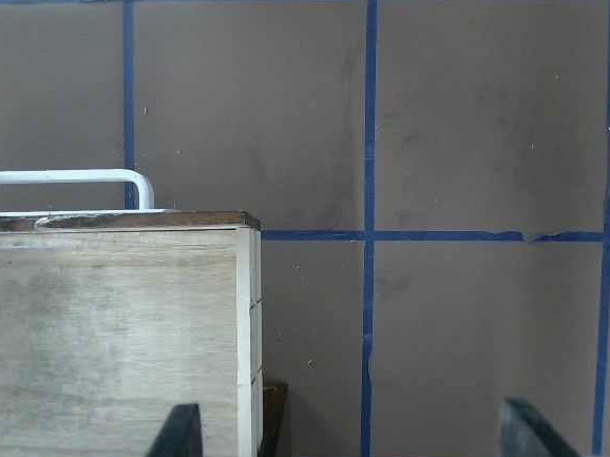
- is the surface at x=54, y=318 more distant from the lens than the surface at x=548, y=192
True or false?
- False.
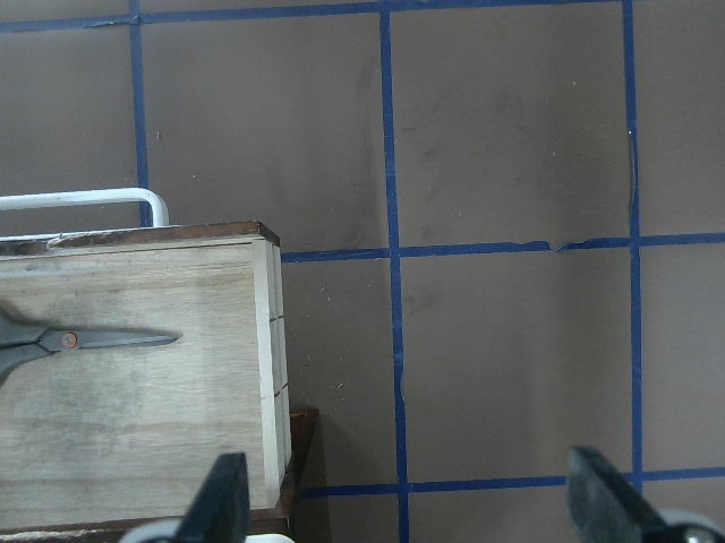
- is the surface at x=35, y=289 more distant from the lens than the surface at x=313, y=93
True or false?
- False.
